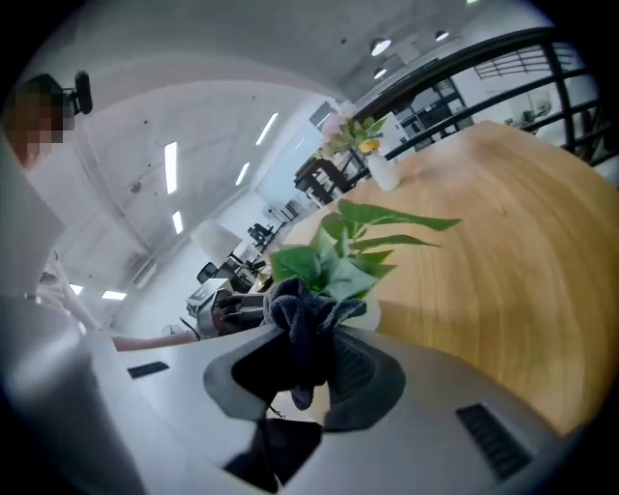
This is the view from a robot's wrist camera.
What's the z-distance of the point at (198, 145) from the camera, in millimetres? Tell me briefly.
It's roughly 2543 mm from the lens.

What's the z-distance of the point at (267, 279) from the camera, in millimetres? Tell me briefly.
It's roughly 593 mm from the lens.

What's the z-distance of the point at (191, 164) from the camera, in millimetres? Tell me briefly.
It's roughly 2818 mm from the lens.

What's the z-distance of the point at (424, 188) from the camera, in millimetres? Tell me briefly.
It's roughly 290 mm from the lens.

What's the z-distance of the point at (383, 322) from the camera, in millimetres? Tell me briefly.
It's roughly 178 mm from the lens.

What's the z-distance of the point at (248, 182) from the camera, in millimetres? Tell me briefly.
It's roughly 5754 mm from the lens.

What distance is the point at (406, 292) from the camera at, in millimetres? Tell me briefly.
It's roughly 182 mm from the lens.

